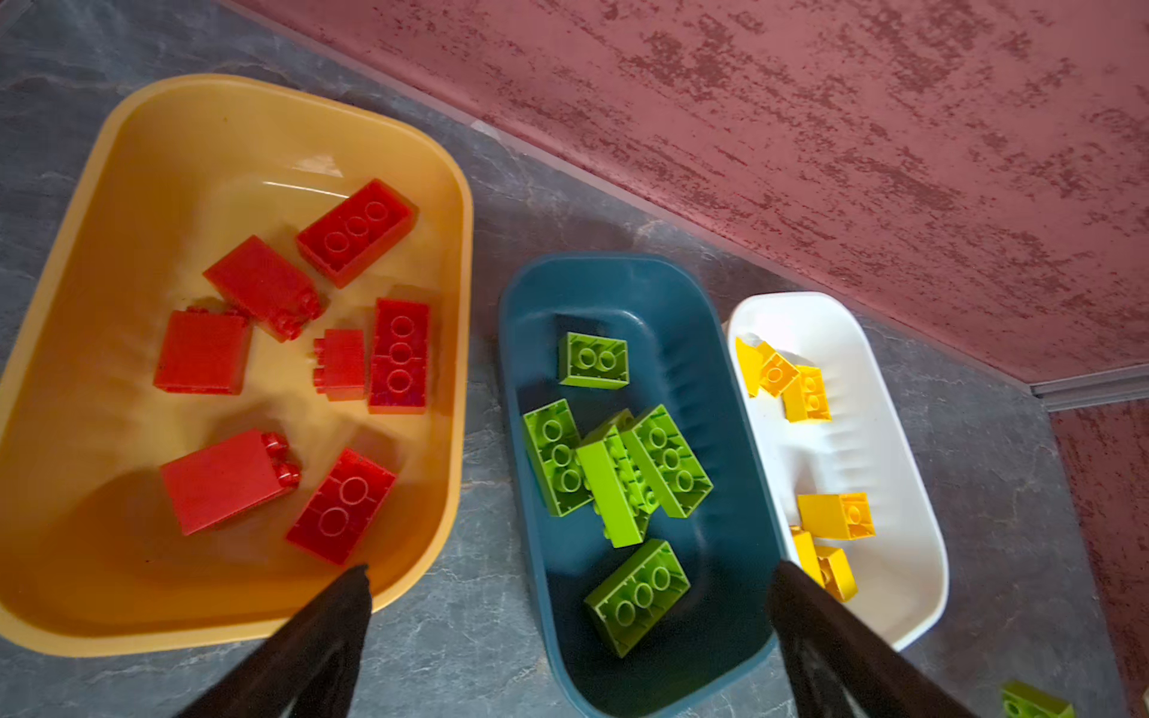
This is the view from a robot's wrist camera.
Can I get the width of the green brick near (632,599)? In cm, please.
4.1
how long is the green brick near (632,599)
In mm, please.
68
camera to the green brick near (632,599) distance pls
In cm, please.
25.5
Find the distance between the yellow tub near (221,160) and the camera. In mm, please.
237
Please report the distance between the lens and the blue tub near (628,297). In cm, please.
32.0
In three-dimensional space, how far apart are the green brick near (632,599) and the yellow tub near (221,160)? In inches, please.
13.8
